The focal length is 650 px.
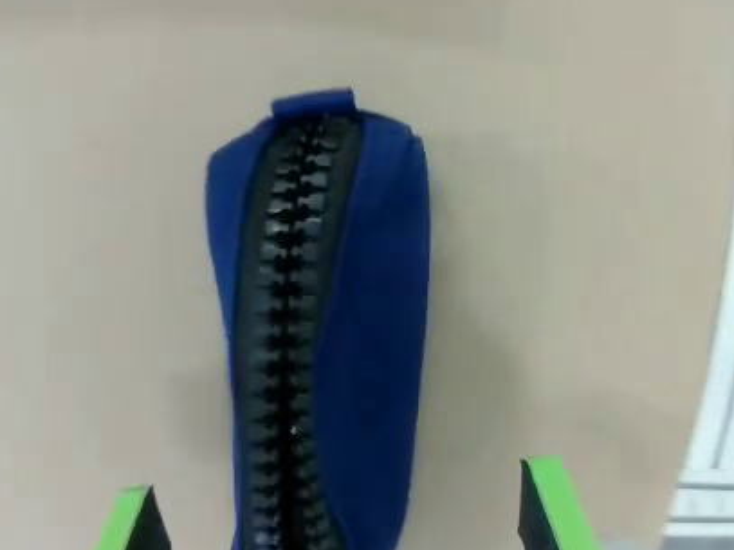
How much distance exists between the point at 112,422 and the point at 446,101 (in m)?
0.230

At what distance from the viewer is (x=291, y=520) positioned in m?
0.216

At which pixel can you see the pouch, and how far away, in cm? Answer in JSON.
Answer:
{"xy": [323, 386], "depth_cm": 21.4}

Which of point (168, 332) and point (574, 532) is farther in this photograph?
point (168, 332)

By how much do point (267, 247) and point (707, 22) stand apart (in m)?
0.252

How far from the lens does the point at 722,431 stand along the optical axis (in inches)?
17.50

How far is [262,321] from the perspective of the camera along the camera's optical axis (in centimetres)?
20.4

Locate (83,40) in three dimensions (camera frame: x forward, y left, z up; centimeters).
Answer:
(29.1, 14.0, 11.9)

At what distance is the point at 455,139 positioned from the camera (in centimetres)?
29.5

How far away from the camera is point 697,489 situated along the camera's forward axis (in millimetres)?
453

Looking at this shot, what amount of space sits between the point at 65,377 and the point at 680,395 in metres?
0.318

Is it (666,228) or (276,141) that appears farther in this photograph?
(666,228)

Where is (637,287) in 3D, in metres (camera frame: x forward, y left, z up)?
(0.302, -0.132, -0.005)

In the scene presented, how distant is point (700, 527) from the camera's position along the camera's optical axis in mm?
459

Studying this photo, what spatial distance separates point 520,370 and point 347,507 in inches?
4.66

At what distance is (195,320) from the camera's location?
0.306m

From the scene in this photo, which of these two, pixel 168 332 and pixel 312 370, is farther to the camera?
pixel 168 332

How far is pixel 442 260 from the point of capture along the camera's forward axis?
0.302 meters
